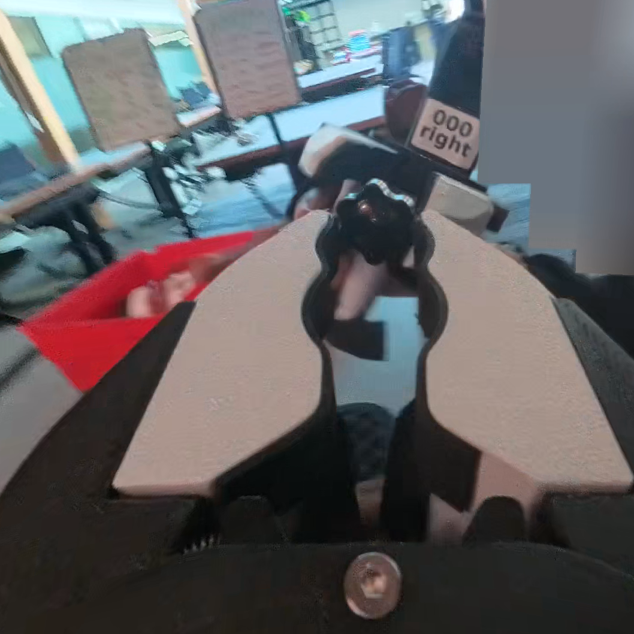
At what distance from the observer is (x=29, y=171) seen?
13.060 feet

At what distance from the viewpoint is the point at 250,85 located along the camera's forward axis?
1452 mm

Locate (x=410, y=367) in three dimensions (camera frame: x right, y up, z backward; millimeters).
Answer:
(98, -46, -481)

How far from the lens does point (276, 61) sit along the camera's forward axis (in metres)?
1.425

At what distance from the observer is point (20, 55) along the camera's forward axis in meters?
4.180

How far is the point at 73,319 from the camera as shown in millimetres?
663

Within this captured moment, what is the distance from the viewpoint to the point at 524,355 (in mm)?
79

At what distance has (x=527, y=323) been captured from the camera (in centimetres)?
8.4

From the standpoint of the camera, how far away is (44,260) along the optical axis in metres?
4.415

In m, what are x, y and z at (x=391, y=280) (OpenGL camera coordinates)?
(0.038, 0.019, -0.229)

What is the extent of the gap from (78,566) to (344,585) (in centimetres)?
3.1

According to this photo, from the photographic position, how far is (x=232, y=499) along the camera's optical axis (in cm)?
6.8

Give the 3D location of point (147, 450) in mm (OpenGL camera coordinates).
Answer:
(-22, -17, -74)
